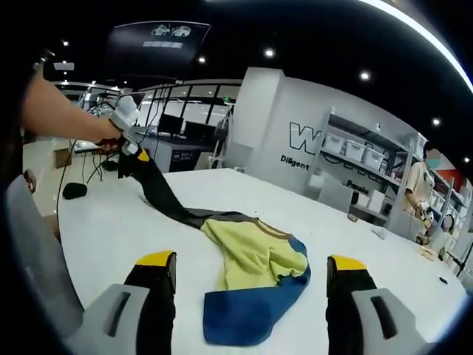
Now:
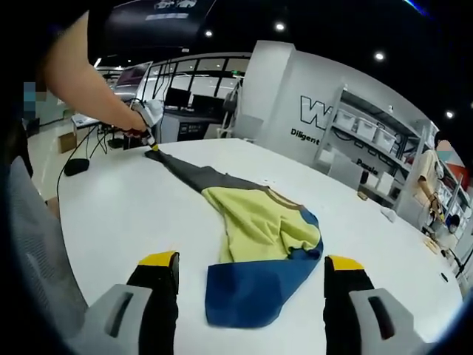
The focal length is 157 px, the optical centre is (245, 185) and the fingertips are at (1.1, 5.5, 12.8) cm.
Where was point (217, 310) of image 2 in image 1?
[214, 330]
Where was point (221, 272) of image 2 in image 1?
[217, 298]
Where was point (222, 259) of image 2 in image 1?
[218, 288]
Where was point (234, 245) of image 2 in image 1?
[229, 275]
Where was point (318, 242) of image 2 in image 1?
[305, 269]
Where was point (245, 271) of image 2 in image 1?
[239, 297]
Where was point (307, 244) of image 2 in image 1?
[294, 271]
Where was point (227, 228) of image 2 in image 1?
[225, 260]
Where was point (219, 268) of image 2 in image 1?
[215, 294]
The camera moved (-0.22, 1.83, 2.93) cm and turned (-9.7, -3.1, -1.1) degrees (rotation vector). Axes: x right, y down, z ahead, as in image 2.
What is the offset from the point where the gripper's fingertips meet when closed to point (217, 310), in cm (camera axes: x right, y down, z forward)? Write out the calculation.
Match in image 1: (214, 330)
Lens distortion: too large to triangulate
Depth by eye ~ 14.0 cm
Right of the camera ~ -3.4 cm
Down from the camera ~ 14.8 cm
From the fingertips = (right, down, depth) - fingertips = (-3.4, 14.8, 14.0) - (1.1, 5.5, 12.8) = (-4.5, 9.3, 1.2) cm
Would closing now pinch that exact spot? no
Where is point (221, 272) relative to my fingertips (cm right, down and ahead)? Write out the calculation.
Match in image 1: (217, 298)
Lens distortion: too large to triangulate
Depth by eye ~ 17.6 cm
Right of the camera ~ -3.1 cm
Down from the camera ~ 11.1 cm
From the fingertips = (right, down, depth) - fingertips = (-3.1, 11.1, 17.6) - (1.1, 5.5, 12.8) = (-4.2, 5.6, 4.8) cm
Would closing now pinch that exact spot? no
